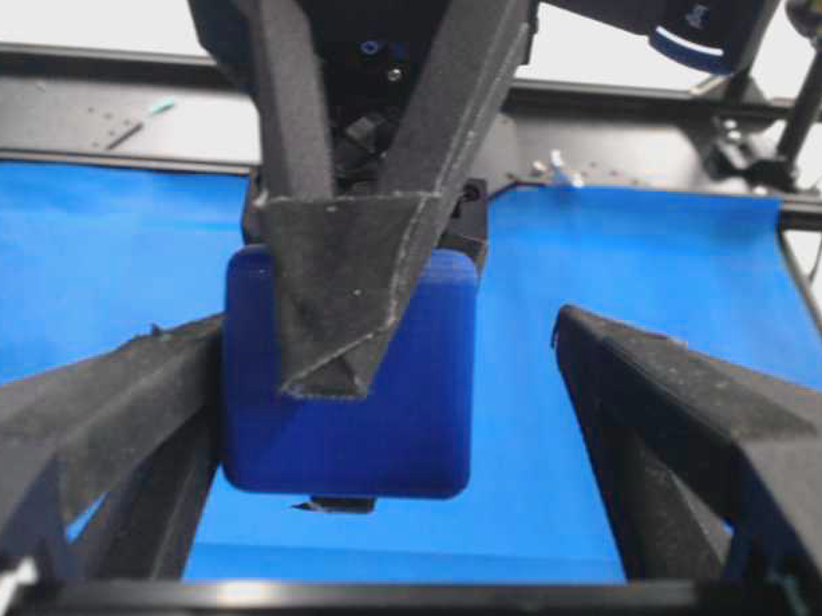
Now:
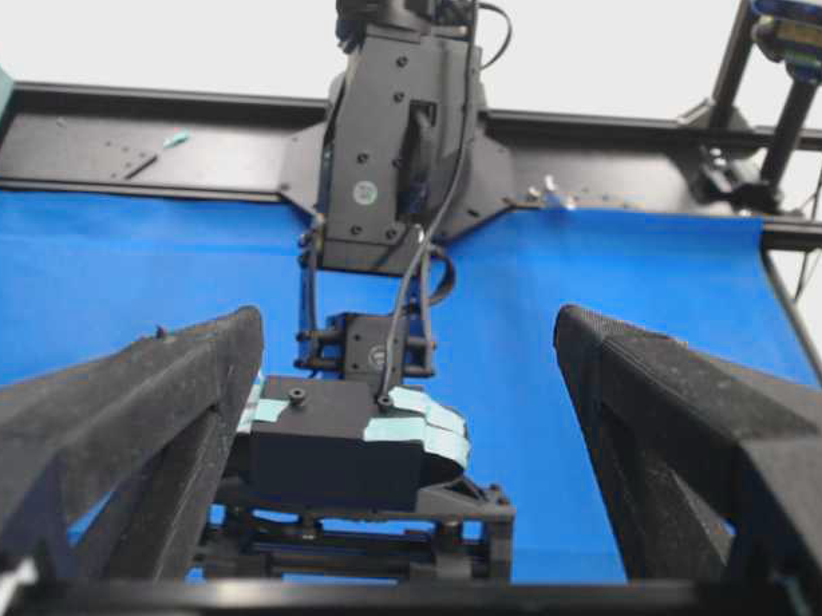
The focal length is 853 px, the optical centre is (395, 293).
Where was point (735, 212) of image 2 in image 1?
[750, 189]
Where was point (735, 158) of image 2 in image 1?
[750, 132]
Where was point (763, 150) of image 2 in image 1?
[780, 124]
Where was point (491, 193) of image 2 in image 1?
[494, 168]
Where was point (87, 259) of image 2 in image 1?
[67, 236]
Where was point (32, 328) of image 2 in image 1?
[8, 311]
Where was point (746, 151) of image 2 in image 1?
[762, 125]
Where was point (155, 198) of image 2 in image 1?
[141, 171]
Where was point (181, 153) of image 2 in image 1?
[168, 120]
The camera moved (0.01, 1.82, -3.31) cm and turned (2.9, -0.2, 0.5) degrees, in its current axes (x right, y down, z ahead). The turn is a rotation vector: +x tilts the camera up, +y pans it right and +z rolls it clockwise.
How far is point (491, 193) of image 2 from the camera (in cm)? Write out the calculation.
Match in image 1: (494, 168)
Lens distortion: small
Without the rotation = (494, 168) rotated by (-2.9, 0.2, -0.5) degrees = (496, 211)
Shift in y = 211 - 193 = 18 px
Pixels from centre = 211 - 293 = -82 px
Depth = (focal length × move down - pixels from centre × move ahead) / shift = (853 × 1.82 - (-82) × (-3.31)) / 18 = (1552.46 - 271.42) / 18 = 1281.04 / 18 = 71.2 cm
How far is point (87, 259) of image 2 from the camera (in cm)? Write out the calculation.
Match in image 1: (67, 236)
Lens distortion: small
Without the rotation = (67, 236) rotated by (-2.9, 0.2, -0.5) degrees = (71, 282)
Shift in y = 282 - 259 = 23 px
Pixels from centre = 282 - 293 = -11 px
Depth = (focal length × move down - pixels from centre × move ahead) / shift = (853 × 1.82 - (-11) × (-3.31)) / 23 = (1552.46 - 36.41) / 23 = 1516.05 / 23 = 65.9 cm
